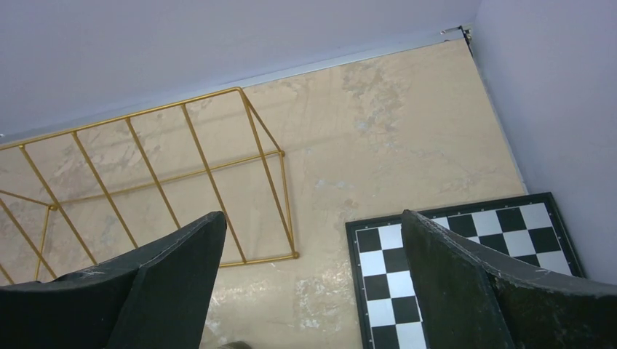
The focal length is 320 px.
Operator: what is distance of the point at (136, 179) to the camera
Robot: Approximately 0.65 meters.
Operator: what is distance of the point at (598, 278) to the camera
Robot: Approximately 0.41 meters.
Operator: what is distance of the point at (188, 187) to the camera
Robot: Approximately 0.62 meters.
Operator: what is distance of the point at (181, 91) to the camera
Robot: Approximately 0.71 meters.
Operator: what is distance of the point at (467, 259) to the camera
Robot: Approximately 0.10 meters.
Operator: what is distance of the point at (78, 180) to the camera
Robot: Approximately 0.67 meters.
